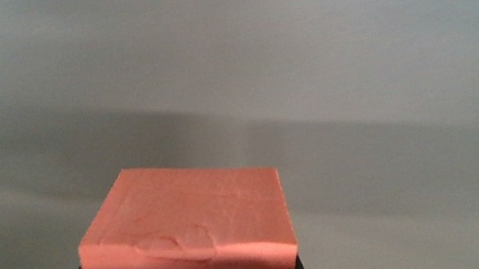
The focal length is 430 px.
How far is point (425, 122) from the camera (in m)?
0.25
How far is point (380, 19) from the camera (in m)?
0.23
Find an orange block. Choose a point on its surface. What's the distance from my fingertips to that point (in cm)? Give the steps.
Where the fingertips would meet: at (196, 250), depth ≈ 16.4 cm
Orange block: at (188, 250), depth ≈ 12.6 cm
Forward = object depth − fingertip depth = 12.6 − 16.4 = -3.8 cm
Right of the fingertips ≈ 0.0 cm
Down from the fingertips ≈ -1.4 cm
Straight-line distance = √(forward² + right² + down²) = √((-3.8)² + 0.0² + (-1.4)²) = 4.0 cm
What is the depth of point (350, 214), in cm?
26.8
